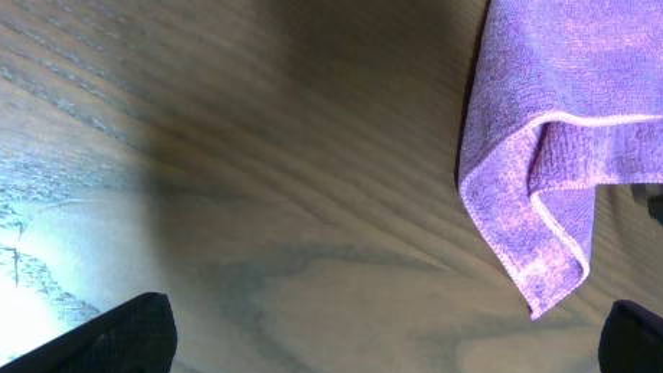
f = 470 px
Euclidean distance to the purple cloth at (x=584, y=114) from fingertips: 17.1 cm
